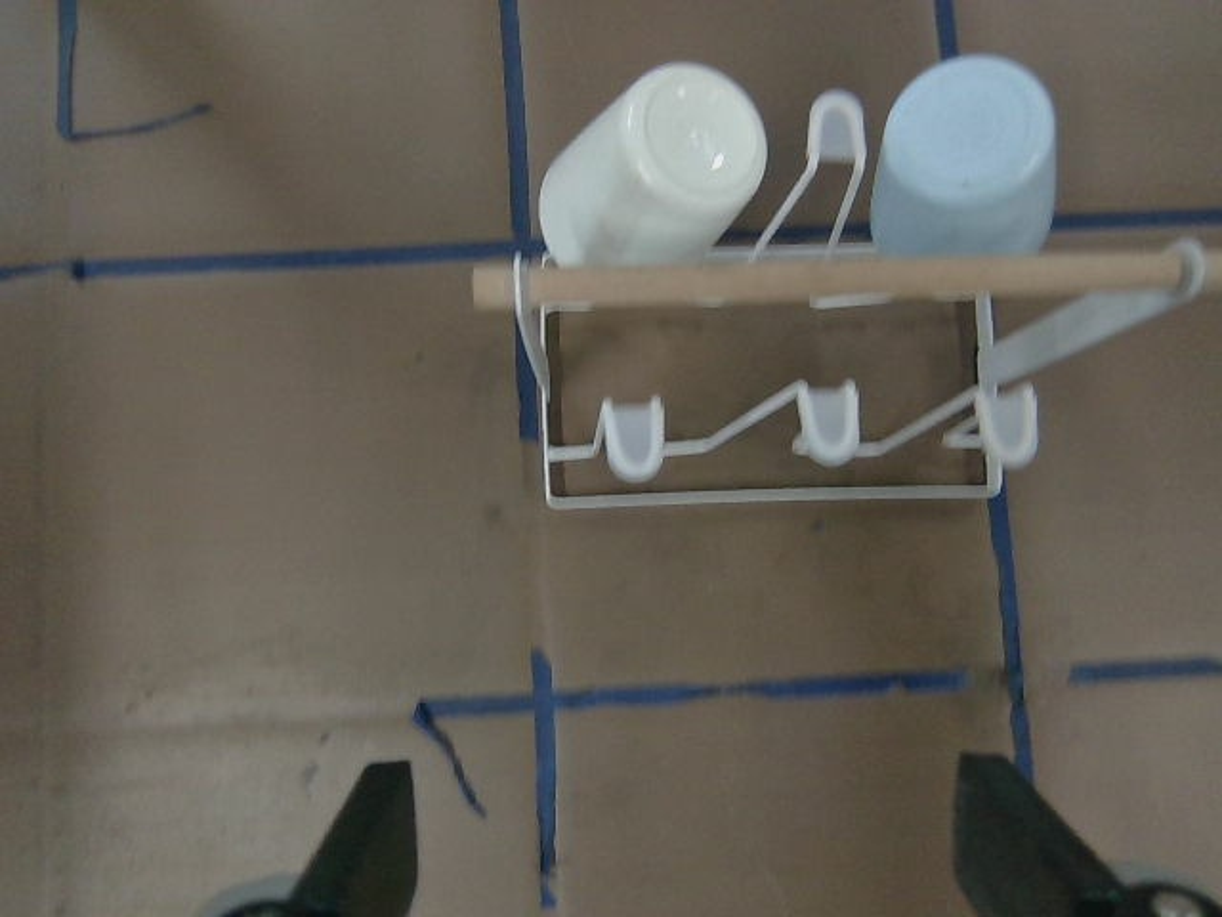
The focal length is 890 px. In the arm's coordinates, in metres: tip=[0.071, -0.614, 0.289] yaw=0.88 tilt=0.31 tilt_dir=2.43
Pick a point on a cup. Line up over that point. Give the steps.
Cup: pixel (659, 172)
Spot straight below the gripper: (640, 687)
Error right in the picture ≈ 0.007 m
Error up in the picture ≈ 0.183 m
Picture right, in the arm's axes = (cos(yaw), sin(yaw)) = (cos(0.88), sin(0.88)) = (0.637, 0.771)
Picture up, in the arm's axes = (-sin(yaw), cos(yaw)) = (-0.771, 0.637)
Move = error right × picture right + error up × picture up = 0.007 × (0.637, 0.771) + 0.183 × (-0.771, 0.637) = (-0.137, 0.122) m
Target = tip + move = (0.071, -0.614) + (-0.137, 0.122) = (-0.066, -0.492) m
Distance to move = √((-0.137)² + 0.122²) = 0.183 m
Lined up to begin with (within 0.02 m)? 0.183 ≥ 0.02, so no
